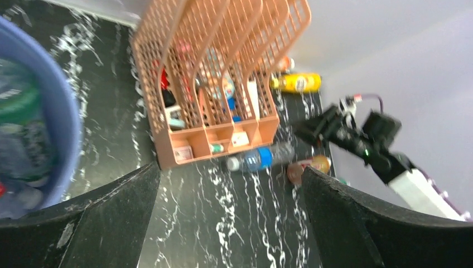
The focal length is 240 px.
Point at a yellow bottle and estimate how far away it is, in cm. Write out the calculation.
Pixel: (296, 82)
Edge pixels: (295, 73), (295, 93)
Apparent size = 93 − 73 = 20 px
Actual size ≈ 7.0 cm
Distance from the camera = focal length × actual size ÷ apparent size = 240 × 7.0 ÷ 20 = 84.0 cm
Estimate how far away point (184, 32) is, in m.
0.533
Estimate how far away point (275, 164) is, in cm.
74.2
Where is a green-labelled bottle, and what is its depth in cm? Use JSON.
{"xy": [17, 106], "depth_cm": 24.2}
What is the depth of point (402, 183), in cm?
50.7
